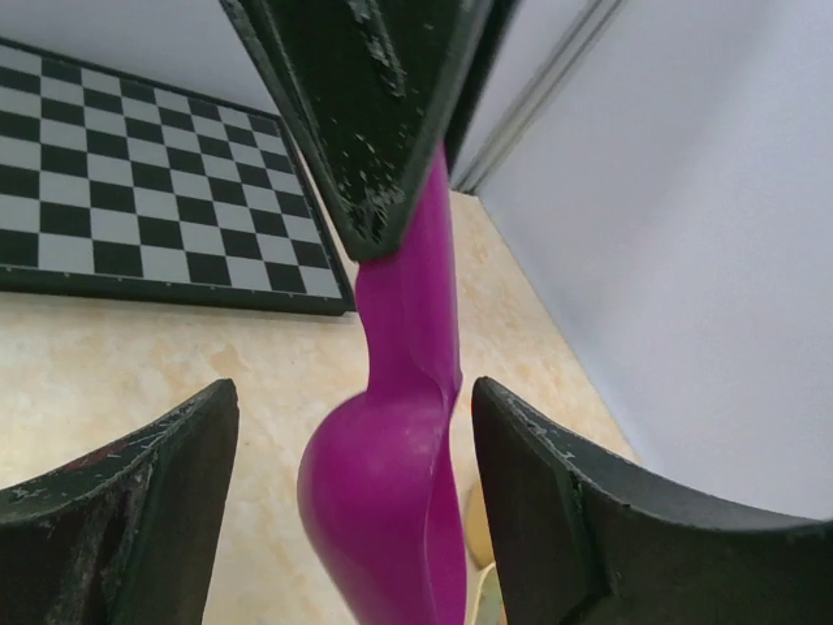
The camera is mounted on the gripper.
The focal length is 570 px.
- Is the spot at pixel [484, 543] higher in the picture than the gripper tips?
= no
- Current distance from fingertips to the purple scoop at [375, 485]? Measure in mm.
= 26
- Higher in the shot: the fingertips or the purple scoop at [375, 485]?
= the fingertips
